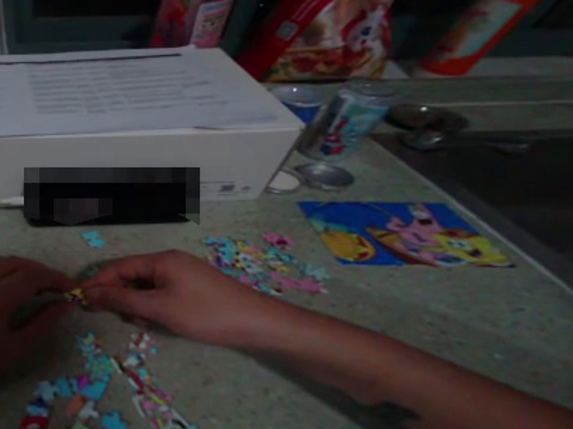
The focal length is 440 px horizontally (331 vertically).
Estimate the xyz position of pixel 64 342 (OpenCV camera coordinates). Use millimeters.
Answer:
(-148, 132, 312)

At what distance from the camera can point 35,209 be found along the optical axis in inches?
14.70

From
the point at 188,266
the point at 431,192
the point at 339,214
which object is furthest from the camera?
the point at 431,192

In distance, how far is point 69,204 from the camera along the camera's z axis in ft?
1.617

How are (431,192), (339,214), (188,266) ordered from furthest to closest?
(431,192), (339,214), (188,266)

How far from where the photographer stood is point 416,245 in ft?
1.788

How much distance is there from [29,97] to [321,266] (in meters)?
0.342

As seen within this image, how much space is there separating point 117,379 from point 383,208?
1.211 ft

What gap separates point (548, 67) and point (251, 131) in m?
0.674

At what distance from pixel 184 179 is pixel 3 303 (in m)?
0.234

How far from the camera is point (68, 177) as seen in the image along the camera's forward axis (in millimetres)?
382

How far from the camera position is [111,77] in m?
0.437

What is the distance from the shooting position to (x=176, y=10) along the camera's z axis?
529mm

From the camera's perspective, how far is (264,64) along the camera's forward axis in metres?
0.677

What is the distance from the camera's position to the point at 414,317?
1.530 feet

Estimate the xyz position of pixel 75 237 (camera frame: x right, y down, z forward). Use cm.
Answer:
(-18.0, 3.6, 39.9)

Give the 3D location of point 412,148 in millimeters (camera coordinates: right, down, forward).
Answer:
(141, -112, 704)

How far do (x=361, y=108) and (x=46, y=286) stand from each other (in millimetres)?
432

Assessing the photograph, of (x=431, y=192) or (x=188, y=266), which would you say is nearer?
(x=188, y=266)

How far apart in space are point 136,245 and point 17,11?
477mm

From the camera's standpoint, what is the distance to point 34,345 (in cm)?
28.1
